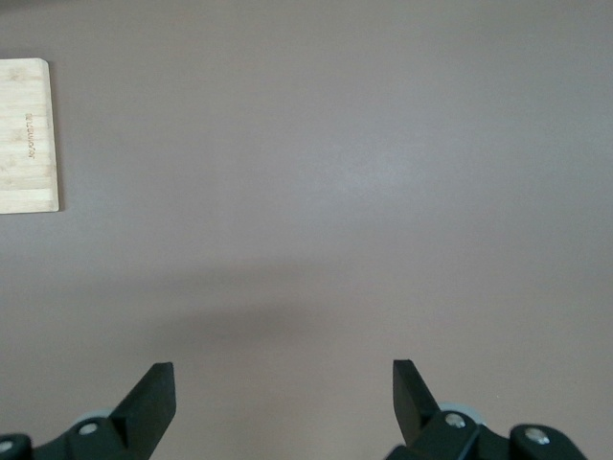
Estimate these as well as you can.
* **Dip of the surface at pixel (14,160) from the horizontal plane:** 2°
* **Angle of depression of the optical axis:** 87°
